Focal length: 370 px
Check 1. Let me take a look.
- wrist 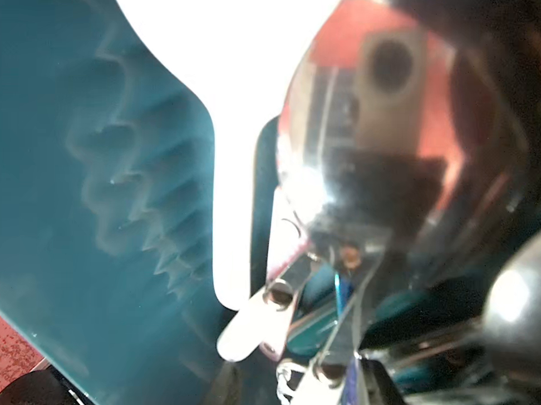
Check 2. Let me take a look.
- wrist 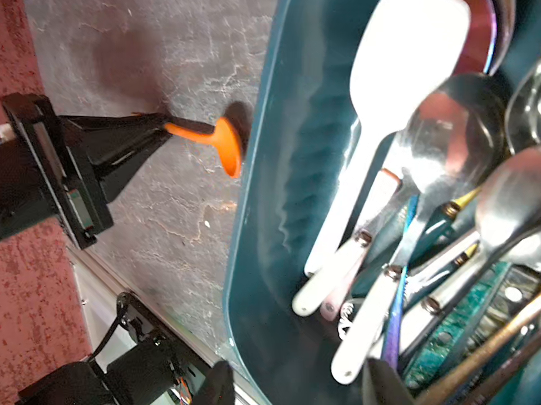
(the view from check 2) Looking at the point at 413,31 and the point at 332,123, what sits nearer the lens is the point at 413,31.
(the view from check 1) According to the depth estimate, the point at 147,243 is 116 mm from the camera.
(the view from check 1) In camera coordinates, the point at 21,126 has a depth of 70 mm.
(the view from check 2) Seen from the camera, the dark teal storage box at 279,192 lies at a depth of 193 mm.
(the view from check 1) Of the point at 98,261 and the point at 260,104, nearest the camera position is the point at 260,104.
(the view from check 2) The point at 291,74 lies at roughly 149 mm from the camera.
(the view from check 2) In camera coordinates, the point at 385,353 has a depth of 211 mm.
